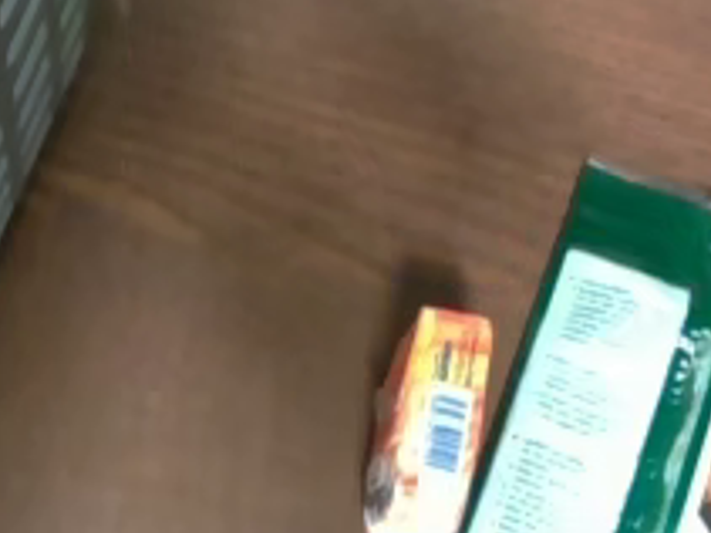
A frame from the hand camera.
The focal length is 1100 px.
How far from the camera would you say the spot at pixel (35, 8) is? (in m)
The spot at pixel (35, 8) sits about 0.306 metres away.
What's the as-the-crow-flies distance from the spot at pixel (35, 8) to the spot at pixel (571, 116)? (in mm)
It's about 246 millimetres.
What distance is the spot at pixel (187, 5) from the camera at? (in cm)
Somewhere near 46.2 centimetres.
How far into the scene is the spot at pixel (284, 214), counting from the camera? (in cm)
Somewhere near 44.0 centimetres.
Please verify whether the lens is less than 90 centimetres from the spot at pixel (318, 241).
yes
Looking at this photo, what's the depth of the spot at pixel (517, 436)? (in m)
The depth is 0.418 metres.
